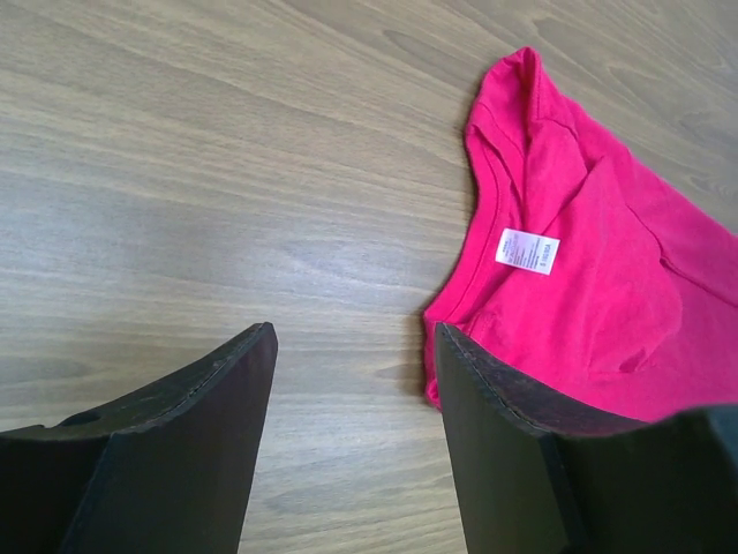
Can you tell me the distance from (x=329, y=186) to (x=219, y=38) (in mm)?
93

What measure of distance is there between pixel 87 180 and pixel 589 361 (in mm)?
374

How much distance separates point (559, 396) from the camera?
0.09 meters

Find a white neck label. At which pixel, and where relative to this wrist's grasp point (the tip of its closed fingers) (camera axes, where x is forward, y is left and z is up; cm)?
(527, 251), offset (16.6, -11.5, 3.9)

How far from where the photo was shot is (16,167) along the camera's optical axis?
0.607 feet

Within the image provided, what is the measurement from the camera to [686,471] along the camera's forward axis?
36 millimetres

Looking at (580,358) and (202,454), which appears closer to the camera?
(202,454)

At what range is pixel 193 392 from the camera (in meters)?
0.09

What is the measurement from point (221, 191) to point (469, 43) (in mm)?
217

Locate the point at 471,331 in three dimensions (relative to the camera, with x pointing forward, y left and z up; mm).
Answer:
(293, -64, -31)

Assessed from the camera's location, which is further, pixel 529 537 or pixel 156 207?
pixel 156 207

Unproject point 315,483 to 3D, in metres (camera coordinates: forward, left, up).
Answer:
(0.248, 0.031, -0.110)

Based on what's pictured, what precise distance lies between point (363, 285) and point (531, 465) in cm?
21.2

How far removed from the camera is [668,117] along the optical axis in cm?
47.4

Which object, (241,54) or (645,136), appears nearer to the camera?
(241,54)

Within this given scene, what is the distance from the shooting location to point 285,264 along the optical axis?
0.802 feet

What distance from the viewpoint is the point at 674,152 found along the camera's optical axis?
476 millimetres

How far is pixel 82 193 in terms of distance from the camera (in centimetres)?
19.6
